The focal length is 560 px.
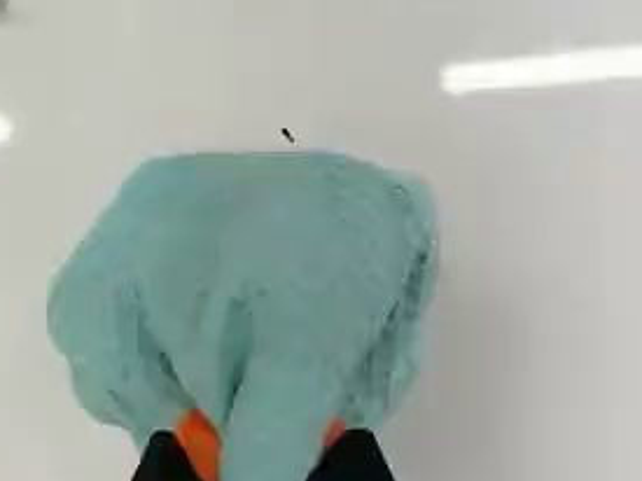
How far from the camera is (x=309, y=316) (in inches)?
4.95

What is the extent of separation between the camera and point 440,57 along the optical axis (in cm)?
33.3

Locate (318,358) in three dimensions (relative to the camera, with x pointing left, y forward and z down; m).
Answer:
(0.001, 0.122, 0.026)

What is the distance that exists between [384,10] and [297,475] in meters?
0.288

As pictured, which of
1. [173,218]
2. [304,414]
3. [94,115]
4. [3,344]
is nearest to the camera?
[304,414]

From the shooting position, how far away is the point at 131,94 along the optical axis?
1.047 ft

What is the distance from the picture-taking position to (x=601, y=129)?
330 mm

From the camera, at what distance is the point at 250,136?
1.042ft

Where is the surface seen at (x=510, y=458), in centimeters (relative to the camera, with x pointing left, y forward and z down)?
(-9.7, 28.8, 11.3)

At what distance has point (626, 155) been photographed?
1.076 feet

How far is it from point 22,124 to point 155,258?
0.746 feet

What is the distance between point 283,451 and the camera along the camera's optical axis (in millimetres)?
109

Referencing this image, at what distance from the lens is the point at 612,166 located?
32.6 centimetres

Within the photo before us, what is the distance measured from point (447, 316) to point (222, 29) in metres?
0.202

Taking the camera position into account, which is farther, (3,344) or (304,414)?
(3,344)

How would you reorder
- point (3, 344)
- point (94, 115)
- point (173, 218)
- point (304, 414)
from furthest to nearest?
point (94, 115), point (3, 344), point (173, 218), point (304, 414)

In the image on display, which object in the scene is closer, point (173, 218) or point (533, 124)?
point (173, 218)

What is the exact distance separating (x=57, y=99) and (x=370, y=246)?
0.834ft

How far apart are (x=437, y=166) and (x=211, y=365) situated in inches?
8.92

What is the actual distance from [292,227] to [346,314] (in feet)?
0.080

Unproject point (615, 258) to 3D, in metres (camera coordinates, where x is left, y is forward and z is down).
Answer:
(-0.154, 0.317, 0.011)

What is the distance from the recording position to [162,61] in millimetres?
323

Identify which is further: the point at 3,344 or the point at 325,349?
the point at 3,344
